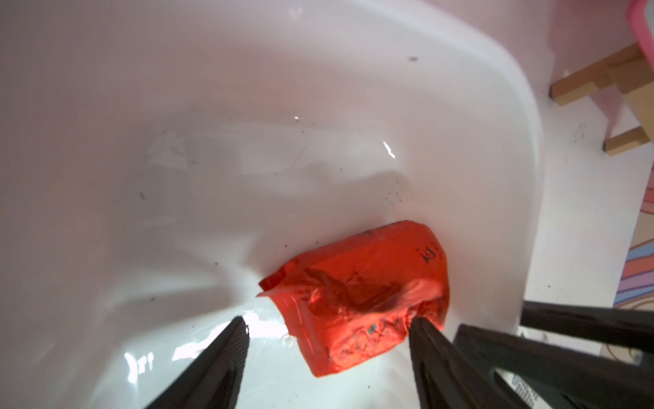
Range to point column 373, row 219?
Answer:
13.1 centimetres
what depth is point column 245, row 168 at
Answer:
9.7 centimetres
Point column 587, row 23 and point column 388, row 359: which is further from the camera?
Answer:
point column 587, row 23
